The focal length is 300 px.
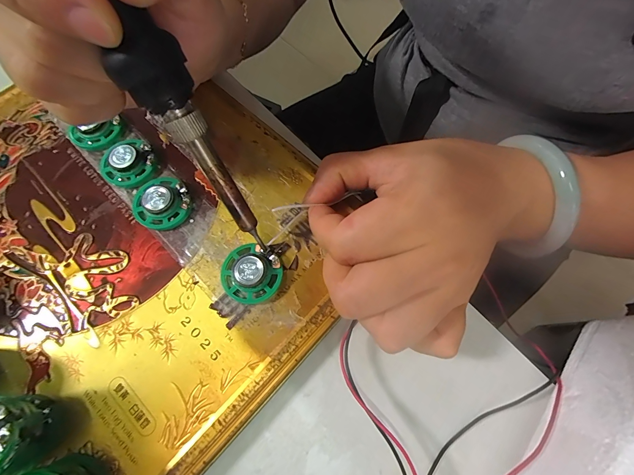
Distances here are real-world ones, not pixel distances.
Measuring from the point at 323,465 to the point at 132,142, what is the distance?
0.184 m

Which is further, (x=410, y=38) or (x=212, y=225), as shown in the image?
(x=410, y=38)

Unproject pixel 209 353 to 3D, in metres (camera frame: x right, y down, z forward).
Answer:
(-0.047, 0.050, 0.131)

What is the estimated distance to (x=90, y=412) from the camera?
12.3 centimetres

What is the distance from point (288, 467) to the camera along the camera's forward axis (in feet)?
0.420

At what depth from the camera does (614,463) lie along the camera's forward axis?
0.091m

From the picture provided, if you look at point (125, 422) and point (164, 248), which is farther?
point (164, 248)

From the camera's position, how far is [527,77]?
18.3cm

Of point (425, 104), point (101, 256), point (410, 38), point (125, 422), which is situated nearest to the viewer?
point (125, 422)

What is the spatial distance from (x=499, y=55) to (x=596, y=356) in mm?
171

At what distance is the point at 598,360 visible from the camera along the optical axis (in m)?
0.119

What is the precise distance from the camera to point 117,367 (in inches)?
5.08

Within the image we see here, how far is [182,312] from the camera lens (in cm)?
13.7

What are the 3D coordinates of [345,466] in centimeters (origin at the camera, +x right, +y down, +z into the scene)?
(1.2, 9.8, 12.8)

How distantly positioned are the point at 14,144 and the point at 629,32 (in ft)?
1.045

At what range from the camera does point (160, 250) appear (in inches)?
5.76

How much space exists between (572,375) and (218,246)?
0.166 metres

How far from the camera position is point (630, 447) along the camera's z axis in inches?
3.59

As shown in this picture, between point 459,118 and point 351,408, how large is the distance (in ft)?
0.874

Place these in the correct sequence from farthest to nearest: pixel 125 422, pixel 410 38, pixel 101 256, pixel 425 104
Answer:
1. pixel 410 38
2. pixel 425 104
3. pixel 101 256
4. pixel 125 422

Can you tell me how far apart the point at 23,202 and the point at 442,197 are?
7.99 inches

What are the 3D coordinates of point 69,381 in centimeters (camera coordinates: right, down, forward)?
(-10.5, 6.1, 12.7)
